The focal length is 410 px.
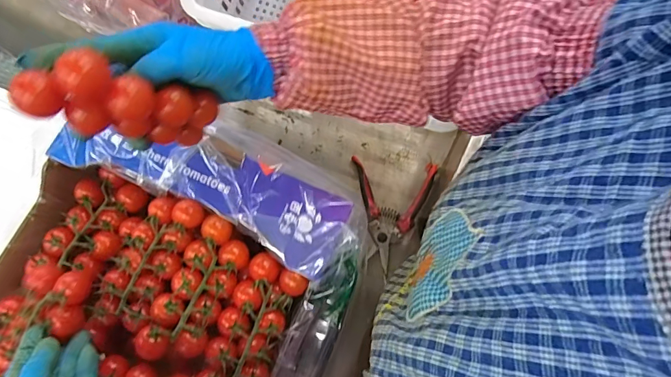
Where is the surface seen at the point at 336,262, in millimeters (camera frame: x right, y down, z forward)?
(0, 67, 378)

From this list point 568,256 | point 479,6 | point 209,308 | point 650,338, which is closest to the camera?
point 650,338

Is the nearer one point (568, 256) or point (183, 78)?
point (568, 256)

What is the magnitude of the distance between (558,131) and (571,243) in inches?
4.48

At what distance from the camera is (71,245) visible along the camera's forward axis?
39.2 cm

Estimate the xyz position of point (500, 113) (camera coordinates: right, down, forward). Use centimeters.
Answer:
(12.4, -5.7, 31.7)

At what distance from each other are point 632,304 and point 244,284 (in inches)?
12.04

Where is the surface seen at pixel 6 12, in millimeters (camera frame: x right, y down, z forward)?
(-640, -342, 757)

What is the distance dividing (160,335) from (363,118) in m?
0.253

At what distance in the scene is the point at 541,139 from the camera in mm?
261

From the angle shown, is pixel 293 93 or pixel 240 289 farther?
pixel 240 289

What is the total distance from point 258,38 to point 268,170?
0.446 ft

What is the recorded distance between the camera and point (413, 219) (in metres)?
0.588

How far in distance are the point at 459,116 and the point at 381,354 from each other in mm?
195

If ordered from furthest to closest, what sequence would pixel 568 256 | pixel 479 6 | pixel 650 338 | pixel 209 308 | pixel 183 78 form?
1. pixel 209 308
2. pixel 479 6
3. pixel 183 78
4. pixel 568 256
5. pixel 650 338

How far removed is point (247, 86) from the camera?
310mm

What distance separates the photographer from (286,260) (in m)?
0.375

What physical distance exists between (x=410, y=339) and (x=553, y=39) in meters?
0.220

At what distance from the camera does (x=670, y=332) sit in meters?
0.123

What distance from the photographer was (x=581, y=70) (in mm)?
274

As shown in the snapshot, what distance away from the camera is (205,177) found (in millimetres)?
387

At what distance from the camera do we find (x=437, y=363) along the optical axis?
22.0 centimetres

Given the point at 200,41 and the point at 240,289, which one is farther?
the point at 240,289
